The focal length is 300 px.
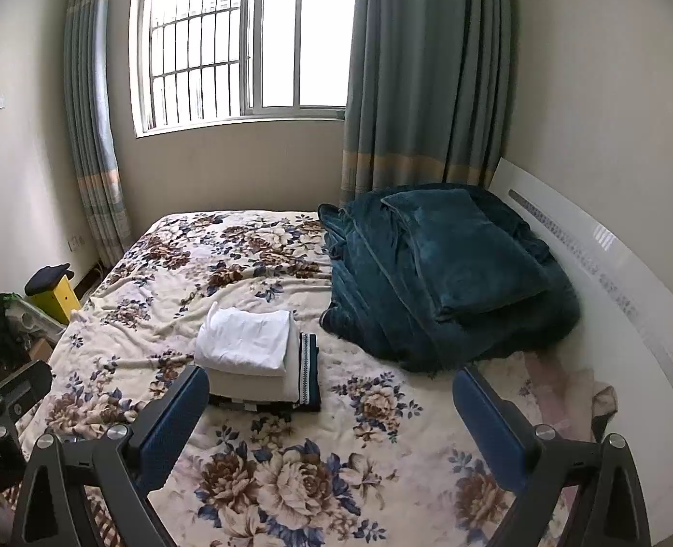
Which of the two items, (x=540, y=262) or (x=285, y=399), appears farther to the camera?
(x=540, y=262)

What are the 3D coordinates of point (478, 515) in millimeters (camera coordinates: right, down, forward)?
(318, 529, 441)

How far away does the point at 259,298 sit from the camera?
1019 millimetres

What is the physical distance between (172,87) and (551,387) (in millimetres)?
2414

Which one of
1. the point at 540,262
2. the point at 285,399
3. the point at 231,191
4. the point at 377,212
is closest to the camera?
the point at 285,399

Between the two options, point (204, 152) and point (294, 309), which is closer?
point (294, 309)

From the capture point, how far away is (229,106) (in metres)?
1.538

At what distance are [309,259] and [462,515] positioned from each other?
103.6cm

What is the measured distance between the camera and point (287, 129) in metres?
1.502

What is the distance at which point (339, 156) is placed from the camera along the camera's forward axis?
5.228ft

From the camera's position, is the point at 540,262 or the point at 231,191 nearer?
the point at 540,262

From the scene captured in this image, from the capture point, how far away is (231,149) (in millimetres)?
1546

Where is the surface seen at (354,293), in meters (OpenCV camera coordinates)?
(0.057, 0.065, 0.976)

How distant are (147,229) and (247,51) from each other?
4.473ft

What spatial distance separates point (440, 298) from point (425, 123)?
1.086 metres

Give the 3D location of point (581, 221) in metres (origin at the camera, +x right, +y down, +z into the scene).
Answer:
(0.893, -0.196, 0.805)

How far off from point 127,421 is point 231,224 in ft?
3.509

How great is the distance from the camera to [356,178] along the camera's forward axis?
1.563 metres

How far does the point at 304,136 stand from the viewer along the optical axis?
60.14 inches

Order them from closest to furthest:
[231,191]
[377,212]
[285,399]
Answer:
1. [285,399]
2. [377,212]
3. [231,191]

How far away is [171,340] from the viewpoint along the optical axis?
2.699 feet

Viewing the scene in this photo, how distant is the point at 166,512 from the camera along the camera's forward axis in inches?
16.11

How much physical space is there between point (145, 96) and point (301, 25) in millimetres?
1054
